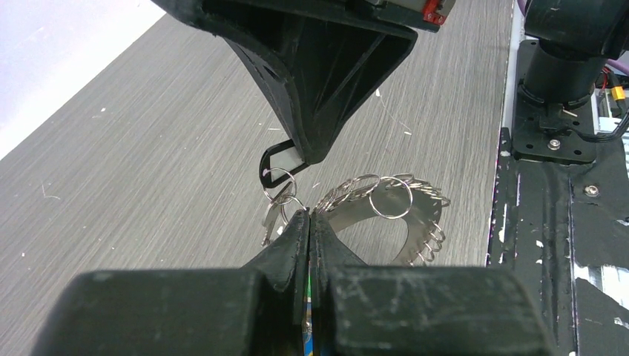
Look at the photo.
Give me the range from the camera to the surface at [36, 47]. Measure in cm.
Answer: About 55.1 cm.
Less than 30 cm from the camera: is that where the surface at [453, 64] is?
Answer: No.
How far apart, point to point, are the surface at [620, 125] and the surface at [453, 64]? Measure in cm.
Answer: About 20.1 cm.
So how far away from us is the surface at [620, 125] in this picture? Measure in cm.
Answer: About 29.0 cm.
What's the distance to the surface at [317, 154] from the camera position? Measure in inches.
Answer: About 6.4 in.
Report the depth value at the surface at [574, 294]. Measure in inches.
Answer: About 9.6 in.
